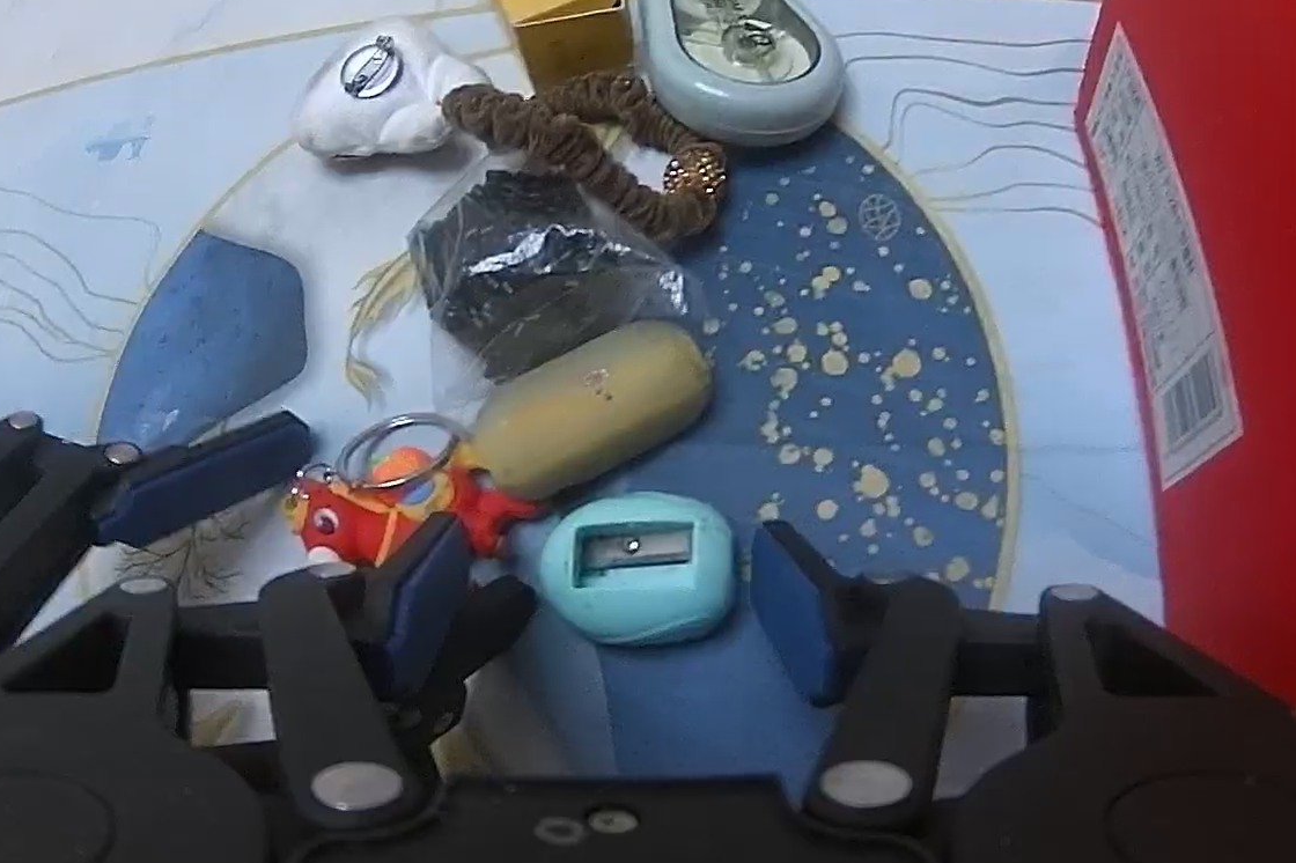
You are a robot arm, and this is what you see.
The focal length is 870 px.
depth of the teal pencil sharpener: 6.4 inches.
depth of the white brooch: 9.1 inches.
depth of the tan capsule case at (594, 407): 7.1 inches.
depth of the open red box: 4.8 inches.
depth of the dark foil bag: 7.4 inches.
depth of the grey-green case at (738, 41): 8.5 inches.
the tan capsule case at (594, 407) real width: 1.1 inches.
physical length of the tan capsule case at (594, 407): 2.2 inches.
